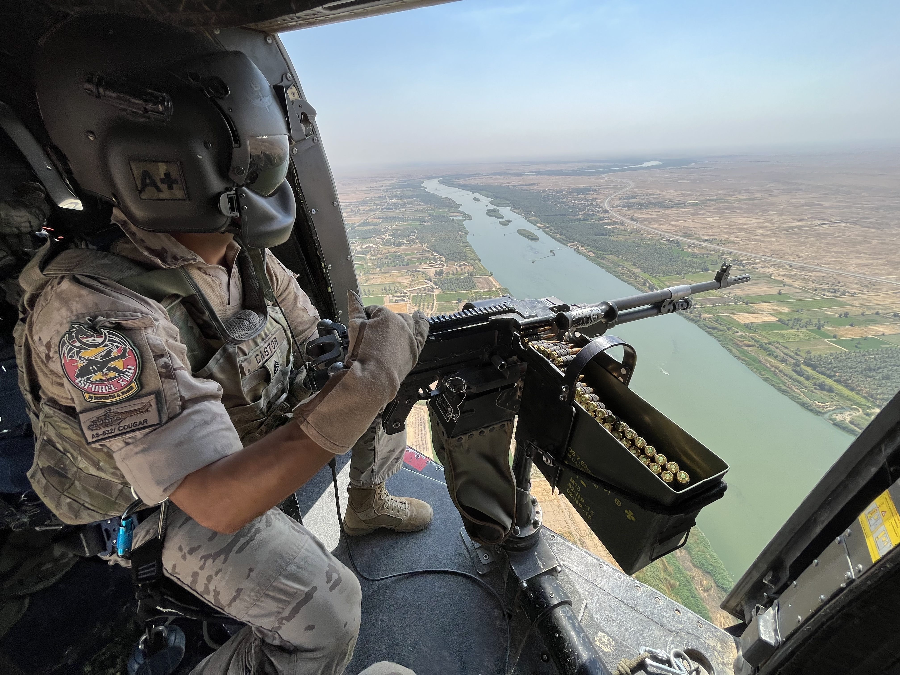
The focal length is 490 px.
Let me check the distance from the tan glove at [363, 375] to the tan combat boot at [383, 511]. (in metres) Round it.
0.70 m
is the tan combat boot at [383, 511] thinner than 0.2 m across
yes
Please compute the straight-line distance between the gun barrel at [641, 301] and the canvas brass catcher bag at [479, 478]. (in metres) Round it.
0.50 m
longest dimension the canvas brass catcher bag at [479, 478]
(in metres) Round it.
0.31 m
